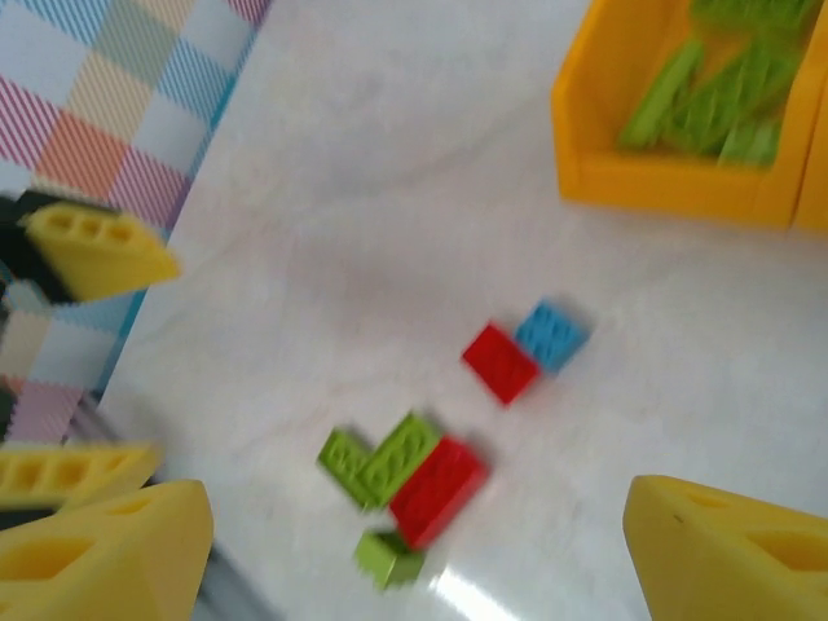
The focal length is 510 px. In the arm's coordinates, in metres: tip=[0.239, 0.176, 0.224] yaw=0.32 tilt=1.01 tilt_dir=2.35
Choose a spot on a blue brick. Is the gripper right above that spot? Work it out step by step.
Blue brick: pixel (550, 335)
Spot straight below the gripper: (662, 519)
Error right in the picture ≈ -0.039 m
Error up in the picture ≈ 0.101 m
Picture right, in the arm's axes = (cos(yaw), sin(yaw)) = (cos(0.32), sin(0.32)) = (0.949, 0.315)
Picture up, in the arm's axes = (-sin(yaw), cos(yaw)) = (-0.315, 0.949)
Move = error right × picture right + error up × picture up = -0.039 × (0.949, 0.315) + 0.101 × (-0.315, 0.949) = (-0.069, 0.084) m
Target = tip + move = (0.239, 0.176) + (-0.069, 0.084) = (0.170, 0.260) m
Length of the move = √((-0.069)² + 0.084²) = 0.109 m
Lined up (within 0.02 m)? 0.109 ≥ 0.02, so no
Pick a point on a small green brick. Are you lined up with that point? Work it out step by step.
Small green brick: pixel (383, 555)
Spot straight below the gripper: (662, 519)
Error right in the picture ≈ -0.158 m
Error up in the picture ≈ -0.018 m
Picture right, in the arm's axes = (cos(yaw), sin(yaw)) = (cos(0.32), sin(0.32)) = (0.949, 0.315)
Picture up, in the arm's axes = (-sin(yaw), cos(yaw)) = (-0.315, 0.949)
Move = error right × picture right + error up × picture up = -0.158 × (0.949, 0.315) + (-0.018) × (-0.315, 0.949) = (-0.144, -0.067) m
Target = tip + move = (0.239, 0.176) + (-0.144, -0.067) = (0.095, 0.109) m
Length of the move = √((-0.144)² + (-0.067)²) = 0.159 m
Lined up (within 0.02 m)? 0.159 ≥ 0.02, so no
